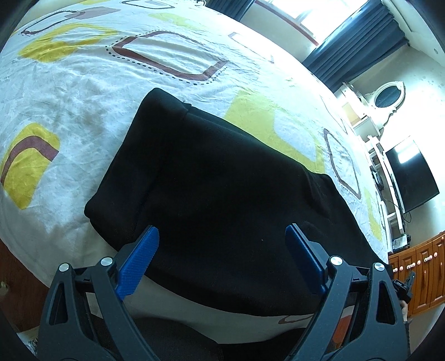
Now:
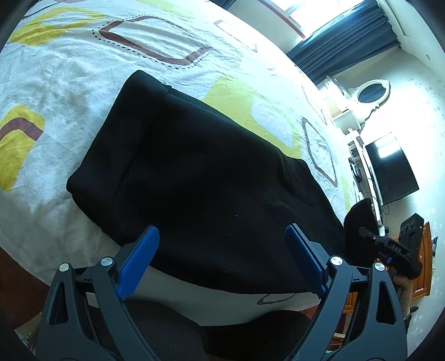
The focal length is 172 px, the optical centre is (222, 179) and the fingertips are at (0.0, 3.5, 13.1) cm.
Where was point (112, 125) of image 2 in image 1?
[130, 146]
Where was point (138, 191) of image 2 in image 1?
[159, 216]
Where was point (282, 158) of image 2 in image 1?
[307, 175]
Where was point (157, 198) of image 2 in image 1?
[179, 224]
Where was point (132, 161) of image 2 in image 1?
[151, 186]
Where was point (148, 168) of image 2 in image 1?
[169, 193]
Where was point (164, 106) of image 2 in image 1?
[183, 126]
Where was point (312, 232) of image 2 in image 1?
[336, 251]
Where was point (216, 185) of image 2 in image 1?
[242, 209]
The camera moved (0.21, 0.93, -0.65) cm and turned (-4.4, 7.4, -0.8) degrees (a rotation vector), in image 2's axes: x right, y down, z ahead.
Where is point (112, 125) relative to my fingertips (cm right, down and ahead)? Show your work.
Same point in image 1: (130, 146)
Lens distortion: too large to triangulate
Depth ≈ 11.7 cm
Right of the camera ≈ -9.2 cm
Down from the camera ≈ -4.5 cm
From the fingertips = (right, down, depth) − fingertips = (-9.2, -4.5, 11.7) − (0.0, 3.5, 13.1) = (-9.2, -8.0, -1.4) cm
Between the fingers? no
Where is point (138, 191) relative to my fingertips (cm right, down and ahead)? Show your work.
Same point in image 1: (159, 216)
Lens distortion: too large to triangulate
Depth ≈ 12.4 cm
Right of the camera ≈ -6.6 cm
Down from the camera ≈ 0.9 cm
From the fingertips = (right, down, depth) − fingertips = (-6.6, 0.9, 12.4) − (0.0, 3.5, 13.1) = (-6.6, -2.6, -0.7) cm
Between the fingers? no
